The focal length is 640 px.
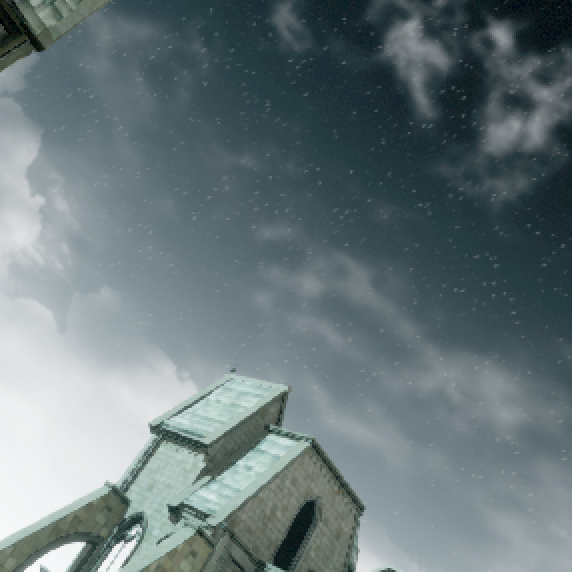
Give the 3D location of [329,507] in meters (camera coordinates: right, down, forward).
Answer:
(2.37, 11.40, 37.41)

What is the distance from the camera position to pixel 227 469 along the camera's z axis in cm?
3586

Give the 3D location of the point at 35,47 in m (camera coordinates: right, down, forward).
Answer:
(-6.08, -5.83, 14.81)

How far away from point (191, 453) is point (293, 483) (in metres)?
5.73

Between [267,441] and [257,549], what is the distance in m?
5.51

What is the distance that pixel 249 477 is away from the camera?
3473 centimetres

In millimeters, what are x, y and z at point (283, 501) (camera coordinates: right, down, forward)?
(-105, 10307, 34817)

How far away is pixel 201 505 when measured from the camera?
3324cm

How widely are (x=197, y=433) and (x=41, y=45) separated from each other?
2576 cm

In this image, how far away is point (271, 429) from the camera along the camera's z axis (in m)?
37.9

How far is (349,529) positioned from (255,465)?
24.0 ft

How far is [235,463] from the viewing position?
119 feet

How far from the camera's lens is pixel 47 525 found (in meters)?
33.1

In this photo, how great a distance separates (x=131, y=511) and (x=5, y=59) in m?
27.0

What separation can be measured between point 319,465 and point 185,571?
30.0 feet

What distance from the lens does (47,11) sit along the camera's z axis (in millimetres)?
15332

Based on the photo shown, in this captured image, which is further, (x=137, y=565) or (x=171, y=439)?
(x=171, y=439)

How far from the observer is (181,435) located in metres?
37.5

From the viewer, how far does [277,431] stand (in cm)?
3756
